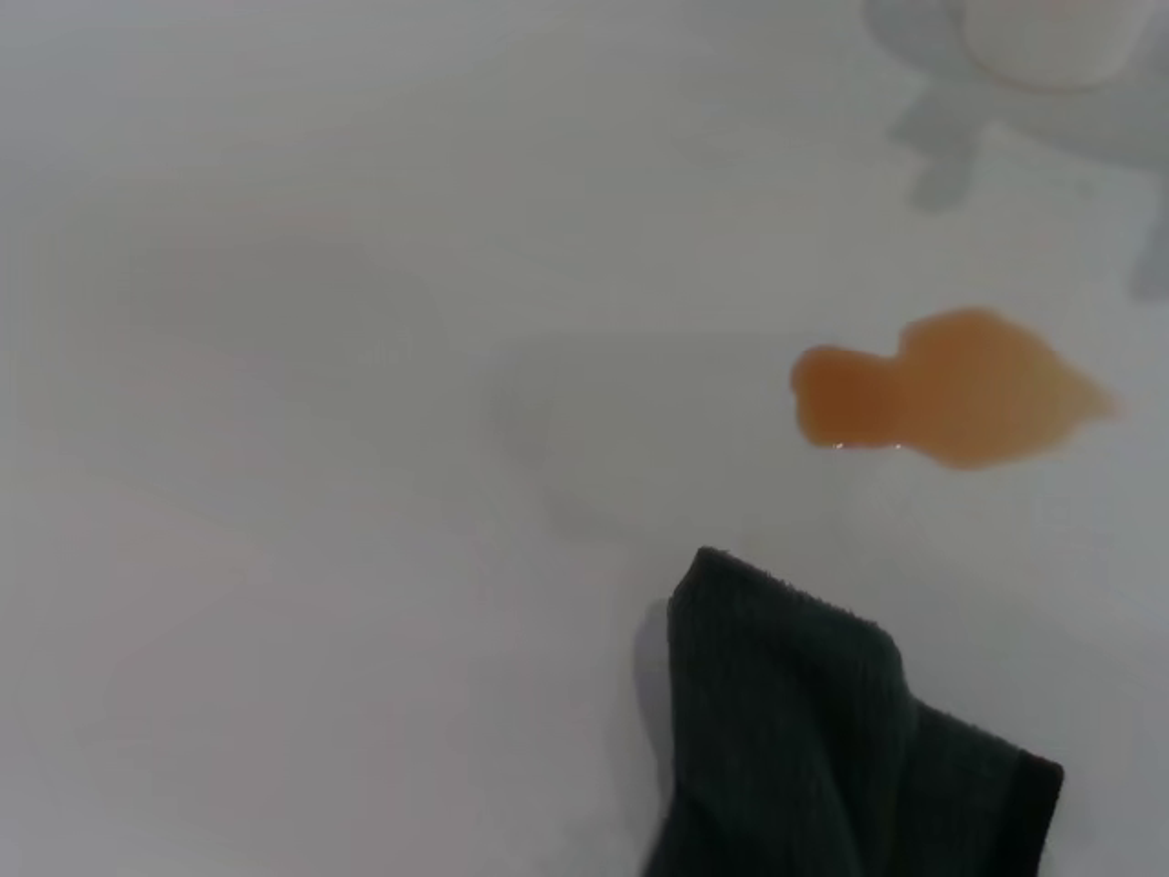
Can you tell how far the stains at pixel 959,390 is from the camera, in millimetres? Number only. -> 294
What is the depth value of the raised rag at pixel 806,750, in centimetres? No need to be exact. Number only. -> 22
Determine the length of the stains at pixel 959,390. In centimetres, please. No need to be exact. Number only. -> 8
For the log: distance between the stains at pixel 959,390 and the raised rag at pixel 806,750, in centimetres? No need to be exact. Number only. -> 12
